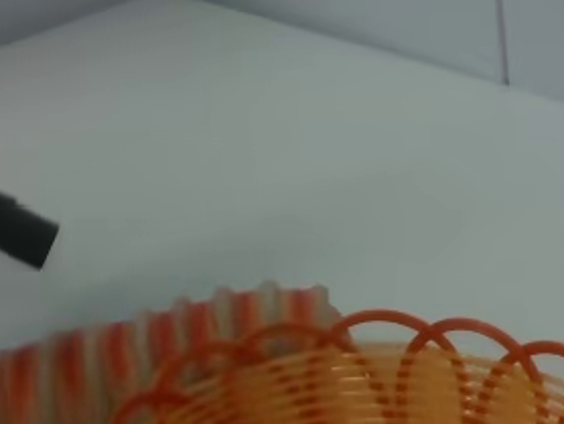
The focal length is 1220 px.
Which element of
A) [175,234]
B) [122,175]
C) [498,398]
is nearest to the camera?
[498,398]

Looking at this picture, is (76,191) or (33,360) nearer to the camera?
(33,360)

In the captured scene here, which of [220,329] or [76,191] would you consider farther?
[76,191]

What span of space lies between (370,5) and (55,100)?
215mm

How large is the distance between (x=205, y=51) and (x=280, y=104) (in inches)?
5.47

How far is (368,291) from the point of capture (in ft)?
1.696

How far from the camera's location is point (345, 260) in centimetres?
54.7

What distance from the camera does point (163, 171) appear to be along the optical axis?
0.679 meters

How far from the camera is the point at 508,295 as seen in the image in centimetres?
49.4

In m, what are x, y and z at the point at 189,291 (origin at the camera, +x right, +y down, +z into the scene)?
(-0.041, 0.035, 0.547)

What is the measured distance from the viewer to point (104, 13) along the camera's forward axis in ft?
3.249

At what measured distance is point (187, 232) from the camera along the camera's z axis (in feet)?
1.981

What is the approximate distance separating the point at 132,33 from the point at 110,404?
21.11 inches

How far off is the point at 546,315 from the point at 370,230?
11.7 centimetres

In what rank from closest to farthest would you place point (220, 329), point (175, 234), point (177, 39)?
point (220, 329) < point (175, 234) < point (177, 39)

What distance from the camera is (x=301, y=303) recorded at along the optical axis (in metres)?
0.448

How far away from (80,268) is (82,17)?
1.449 ft

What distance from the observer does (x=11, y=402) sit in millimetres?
430

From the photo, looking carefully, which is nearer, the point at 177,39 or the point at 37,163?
the point at 37,163

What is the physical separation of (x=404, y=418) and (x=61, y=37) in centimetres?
63.2

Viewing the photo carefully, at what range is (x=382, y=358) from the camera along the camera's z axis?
398 mm

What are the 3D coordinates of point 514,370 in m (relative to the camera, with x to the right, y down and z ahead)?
(0.071, 0.048, 0.370)

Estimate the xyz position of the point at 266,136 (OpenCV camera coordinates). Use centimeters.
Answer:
(-0.9, -4.2, 69.6)
